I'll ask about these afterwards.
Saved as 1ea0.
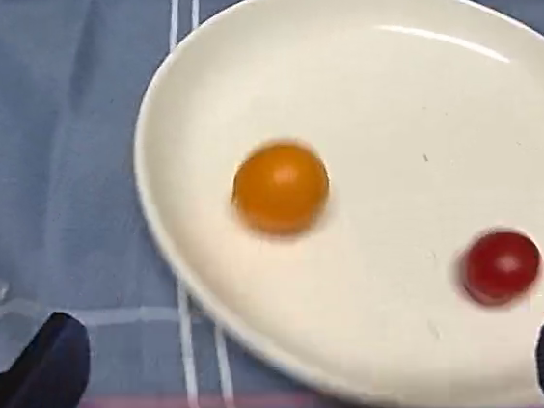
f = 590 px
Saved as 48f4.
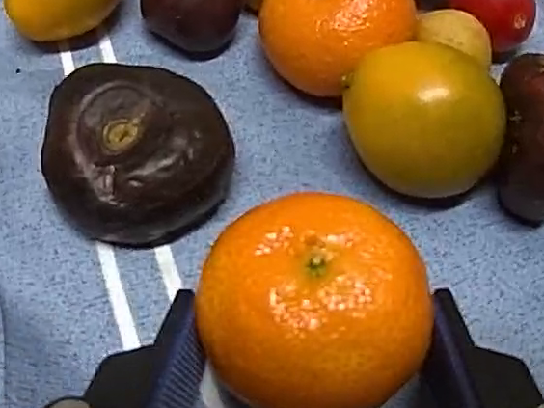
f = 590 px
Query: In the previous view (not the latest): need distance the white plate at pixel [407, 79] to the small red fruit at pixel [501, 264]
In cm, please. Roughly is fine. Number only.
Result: 14
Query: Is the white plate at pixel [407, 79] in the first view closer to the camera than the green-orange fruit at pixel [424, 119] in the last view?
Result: no
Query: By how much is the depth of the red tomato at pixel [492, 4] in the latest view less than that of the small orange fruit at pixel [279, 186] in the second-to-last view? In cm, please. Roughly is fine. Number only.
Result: 6
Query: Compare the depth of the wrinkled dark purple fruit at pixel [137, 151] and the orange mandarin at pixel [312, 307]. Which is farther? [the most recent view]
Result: wrinkled dark purple fruit
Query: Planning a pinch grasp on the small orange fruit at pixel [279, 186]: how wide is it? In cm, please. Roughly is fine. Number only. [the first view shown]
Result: 4
